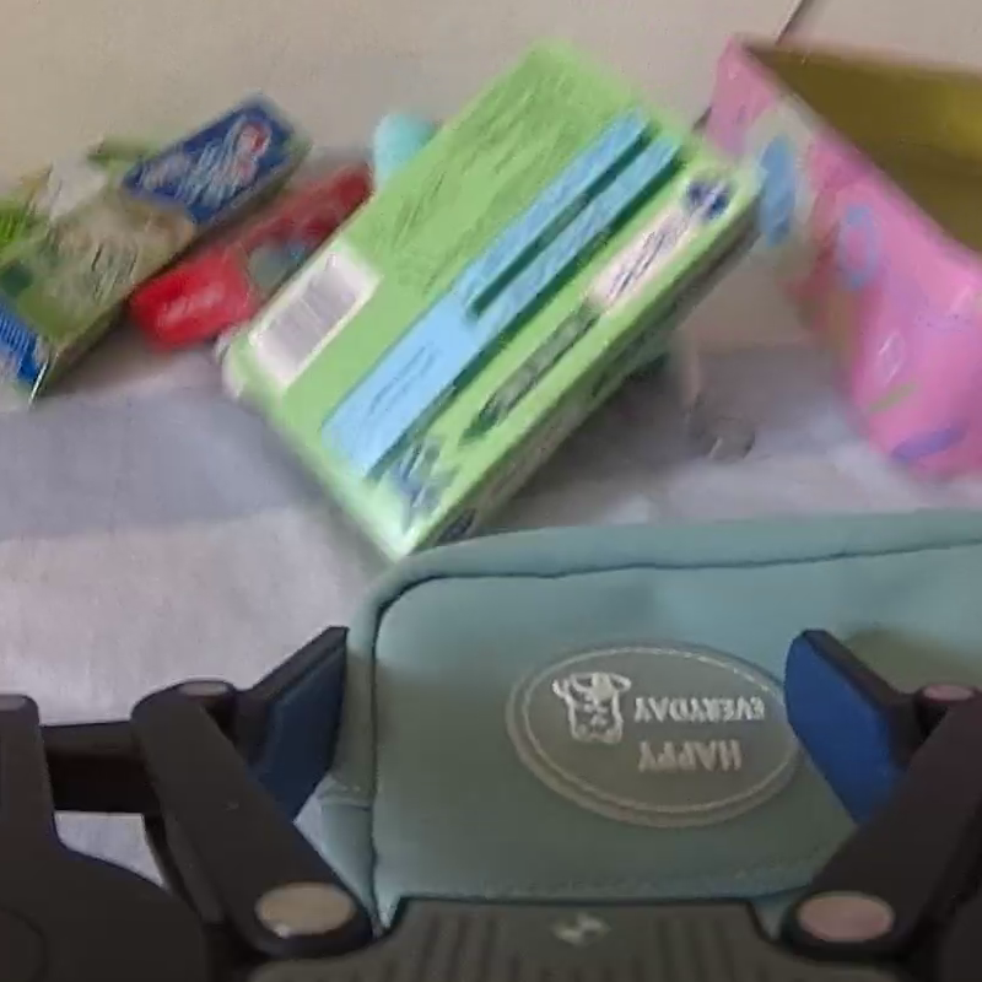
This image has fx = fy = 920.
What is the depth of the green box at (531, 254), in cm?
22.4
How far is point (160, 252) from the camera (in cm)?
30.3
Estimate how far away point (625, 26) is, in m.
0.49
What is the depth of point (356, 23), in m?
0.45
